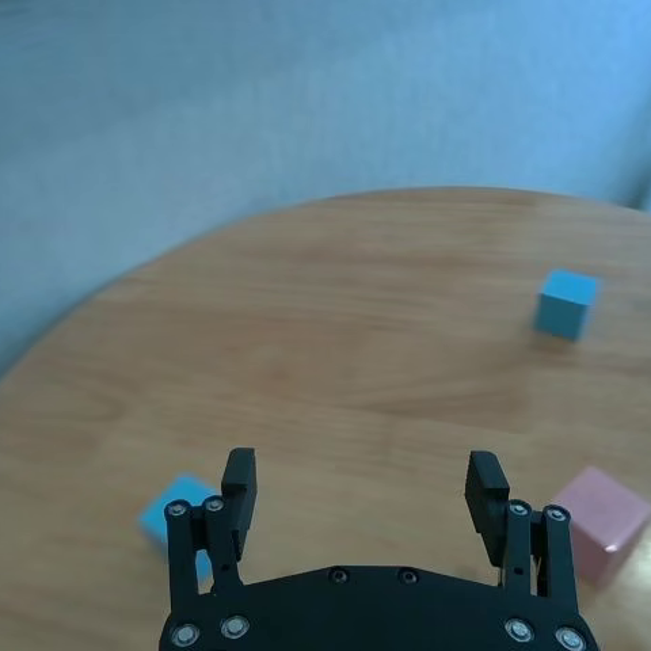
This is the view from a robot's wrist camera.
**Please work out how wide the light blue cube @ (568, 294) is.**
30 mm

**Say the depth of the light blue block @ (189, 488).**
250 mm

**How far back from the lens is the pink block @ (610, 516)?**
218 mm

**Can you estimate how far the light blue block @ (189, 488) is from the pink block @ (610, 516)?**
185 mm

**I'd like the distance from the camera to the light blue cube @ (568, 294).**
333 mm

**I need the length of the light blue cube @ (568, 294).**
43 mm

